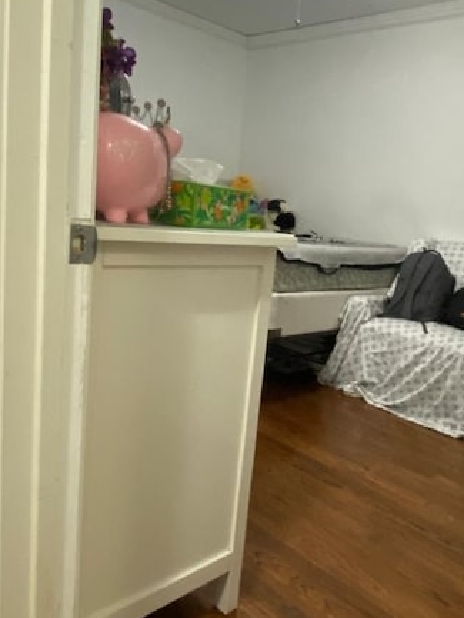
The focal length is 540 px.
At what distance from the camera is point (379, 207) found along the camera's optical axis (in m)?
3.76

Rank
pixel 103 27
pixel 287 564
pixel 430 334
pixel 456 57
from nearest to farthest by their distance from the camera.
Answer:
1. pixel 103 27
2. pixel 287 564
3. pixel 430 334
4. pixel 456 57

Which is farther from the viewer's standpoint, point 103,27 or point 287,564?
point 287,564

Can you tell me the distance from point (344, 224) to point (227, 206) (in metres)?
3.04

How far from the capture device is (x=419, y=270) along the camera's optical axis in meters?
3.07

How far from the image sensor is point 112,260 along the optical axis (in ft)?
2.92

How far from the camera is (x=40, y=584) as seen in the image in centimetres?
84

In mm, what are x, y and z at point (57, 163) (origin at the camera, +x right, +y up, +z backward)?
(-216, 186, -710)

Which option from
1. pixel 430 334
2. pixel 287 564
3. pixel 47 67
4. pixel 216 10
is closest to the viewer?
pixel 47 67

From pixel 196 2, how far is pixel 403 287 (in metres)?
2.54

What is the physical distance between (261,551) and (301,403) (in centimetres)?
127

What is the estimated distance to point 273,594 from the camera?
1423 millimetres

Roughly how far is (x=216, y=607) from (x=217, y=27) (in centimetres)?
421

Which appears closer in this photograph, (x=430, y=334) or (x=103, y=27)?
(x=103, y=27)

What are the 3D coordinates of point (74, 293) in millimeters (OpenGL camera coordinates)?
(-210, 23, -771)

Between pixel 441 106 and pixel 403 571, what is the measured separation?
2.89 meters

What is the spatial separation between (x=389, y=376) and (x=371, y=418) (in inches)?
10.9

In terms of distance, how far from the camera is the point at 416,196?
139 inches

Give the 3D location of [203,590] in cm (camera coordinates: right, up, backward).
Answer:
(-6, -71, -142)

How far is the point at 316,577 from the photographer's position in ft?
4.90

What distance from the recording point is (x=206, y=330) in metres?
1.09

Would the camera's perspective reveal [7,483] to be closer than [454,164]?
Yes

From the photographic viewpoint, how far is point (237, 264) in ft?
3.59
